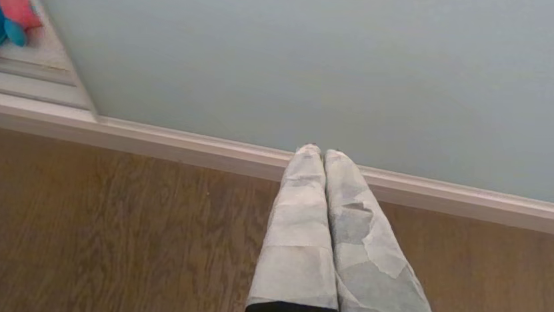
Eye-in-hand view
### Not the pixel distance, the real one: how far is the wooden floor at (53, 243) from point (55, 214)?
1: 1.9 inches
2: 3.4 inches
1: 1.9 inches

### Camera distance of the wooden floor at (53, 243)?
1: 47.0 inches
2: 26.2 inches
2: 26.2 inches

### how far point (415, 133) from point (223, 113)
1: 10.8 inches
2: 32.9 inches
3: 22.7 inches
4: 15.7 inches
1: 10.8 inches

